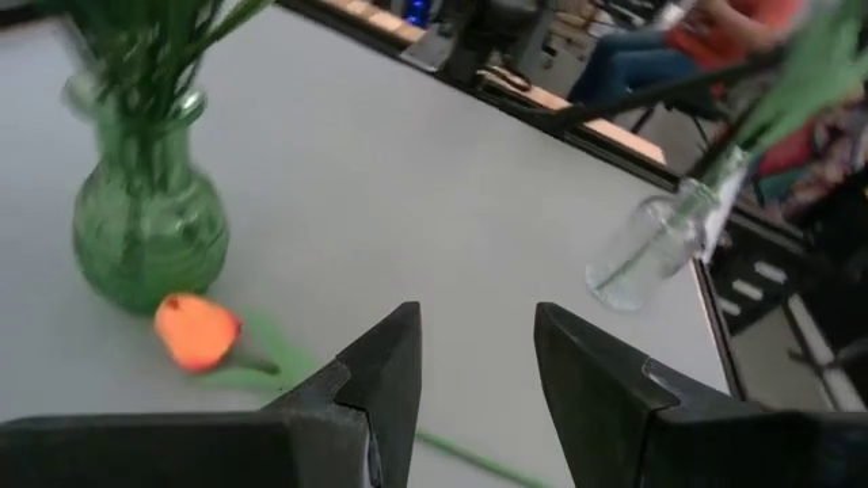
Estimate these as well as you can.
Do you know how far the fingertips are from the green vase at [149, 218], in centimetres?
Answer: 18.0 cm
